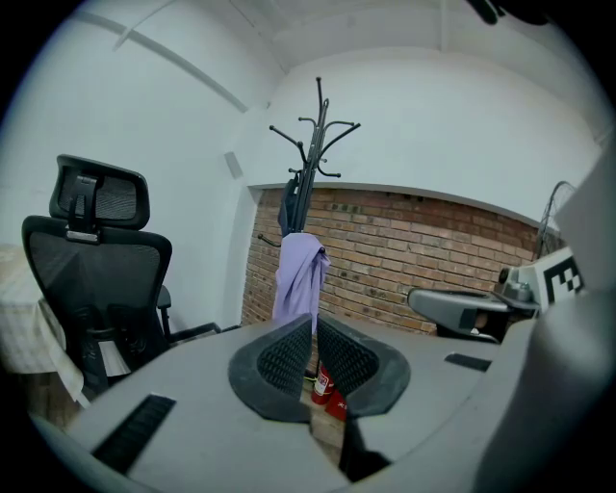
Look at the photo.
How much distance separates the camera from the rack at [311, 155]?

19.9 in.

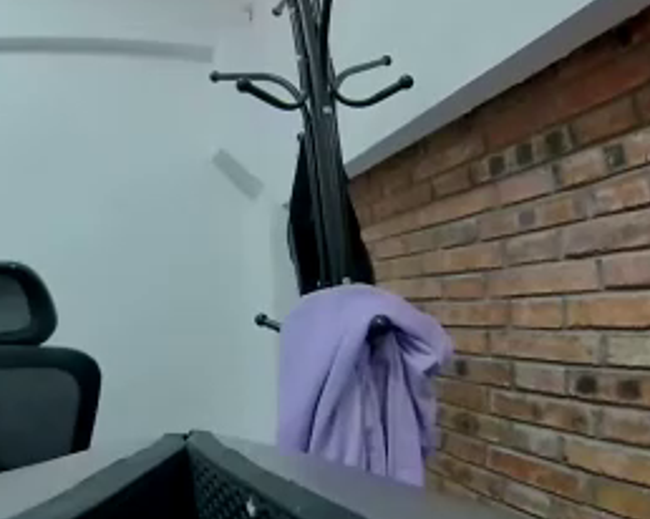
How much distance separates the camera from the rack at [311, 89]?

21.6 in.

